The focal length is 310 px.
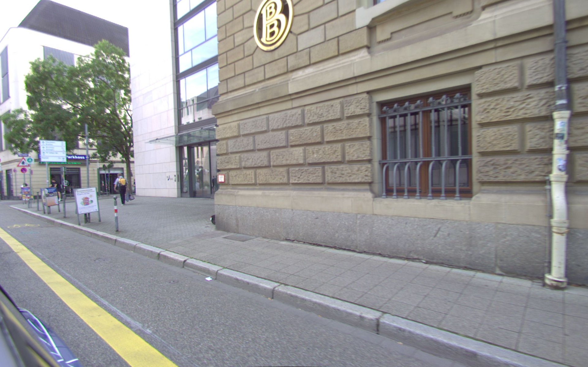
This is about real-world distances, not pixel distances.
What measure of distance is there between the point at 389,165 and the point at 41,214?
17289 millimetres

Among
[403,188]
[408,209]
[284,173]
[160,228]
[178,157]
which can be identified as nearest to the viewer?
[408,209]

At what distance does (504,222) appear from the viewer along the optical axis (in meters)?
3.93

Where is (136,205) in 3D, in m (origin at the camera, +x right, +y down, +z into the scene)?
(-8.26, 1.23, 16.53)

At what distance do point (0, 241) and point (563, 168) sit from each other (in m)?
12.4

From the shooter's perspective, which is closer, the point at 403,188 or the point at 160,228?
the point at 403,188

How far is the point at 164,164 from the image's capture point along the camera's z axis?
2134 centimetres

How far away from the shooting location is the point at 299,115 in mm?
6239

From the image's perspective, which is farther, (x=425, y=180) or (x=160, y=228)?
(x=160, y=228)

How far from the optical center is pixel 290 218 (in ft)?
21.0

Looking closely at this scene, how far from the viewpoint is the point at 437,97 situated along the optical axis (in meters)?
4.67

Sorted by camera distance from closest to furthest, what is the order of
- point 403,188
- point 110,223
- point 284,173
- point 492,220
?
point 492,220
point 403,188
point 284,173
point 110,223

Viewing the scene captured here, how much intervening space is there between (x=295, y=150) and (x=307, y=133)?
0.43m

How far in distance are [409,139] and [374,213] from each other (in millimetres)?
1338

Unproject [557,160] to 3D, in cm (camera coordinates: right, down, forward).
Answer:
(320, -26, 364)

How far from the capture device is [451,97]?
4531 millimetres

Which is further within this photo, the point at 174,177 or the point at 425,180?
the point at 174,177

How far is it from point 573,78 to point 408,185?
2389 mm

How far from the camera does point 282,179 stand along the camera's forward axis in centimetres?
662

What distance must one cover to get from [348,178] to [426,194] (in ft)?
4.41

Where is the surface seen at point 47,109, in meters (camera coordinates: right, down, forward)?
(-18.70, -5.49, 23.62)

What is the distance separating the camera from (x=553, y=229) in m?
3.64

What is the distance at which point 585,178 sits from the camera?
138 inches
